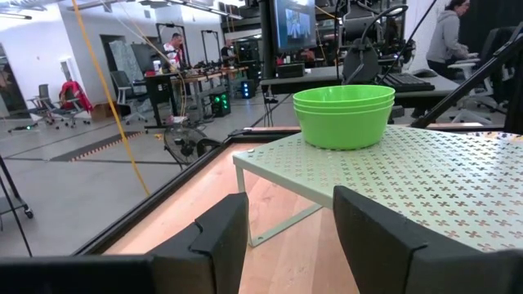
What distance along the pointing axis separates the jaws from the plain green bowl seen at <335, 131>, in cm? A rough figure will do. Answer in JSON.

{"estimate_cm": 18}

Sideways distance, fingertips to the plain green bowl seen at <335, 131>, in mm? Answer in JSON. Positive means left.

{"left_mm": -67}

